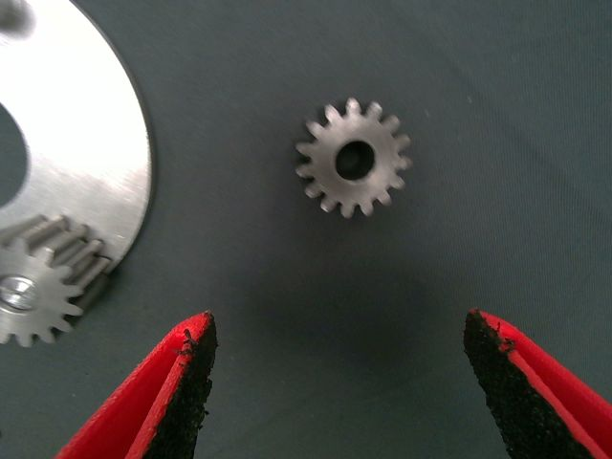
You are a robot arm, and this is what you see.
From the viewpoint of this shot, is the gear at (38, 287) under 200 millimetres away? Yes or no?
Yes
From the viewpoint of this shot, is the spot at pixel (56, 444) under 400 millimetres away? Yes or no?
Yes
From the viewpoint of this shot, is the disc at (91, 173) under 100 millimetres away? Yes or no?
No
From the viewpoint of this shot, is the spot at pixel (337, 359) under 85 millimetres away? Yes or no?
No
